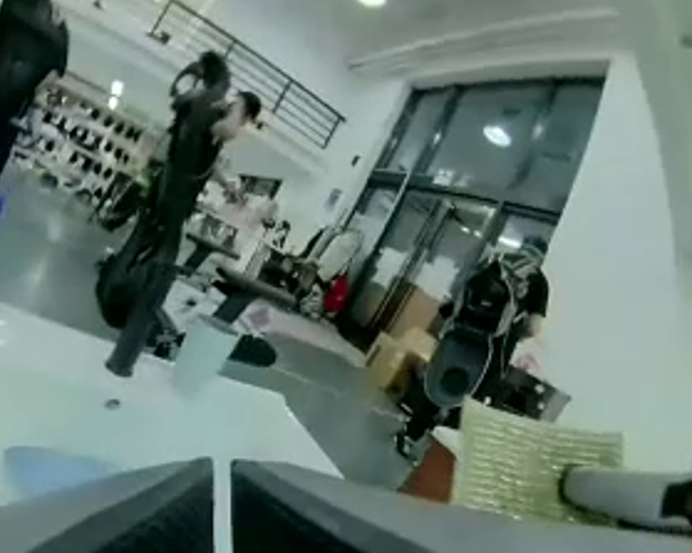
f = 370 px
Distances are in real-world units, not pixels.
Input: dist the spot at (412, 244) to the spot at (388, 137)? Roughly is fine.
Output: about 2.0 m
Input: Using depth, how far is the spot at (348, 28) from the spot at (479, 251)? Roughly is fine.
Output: about 4.2 m
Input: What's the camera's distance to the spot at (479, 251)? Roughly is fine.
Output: about 4.6 m
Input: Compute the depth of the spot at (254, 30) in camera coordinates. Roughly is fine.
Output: about 5.1 m
